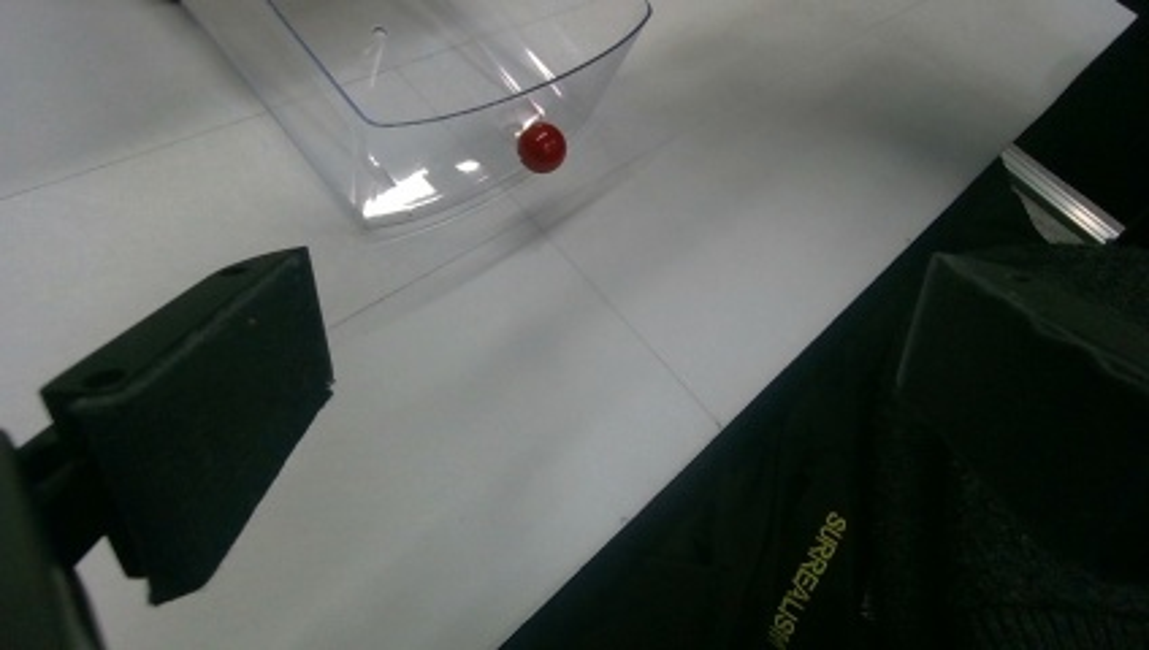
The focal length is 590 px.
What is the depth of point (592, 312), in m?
0.216
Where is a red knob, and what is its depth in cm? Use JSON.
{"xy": [540, 142], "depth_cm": 20.0}
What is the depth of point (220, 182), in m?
0.203
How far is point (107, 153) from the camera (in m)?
0.198
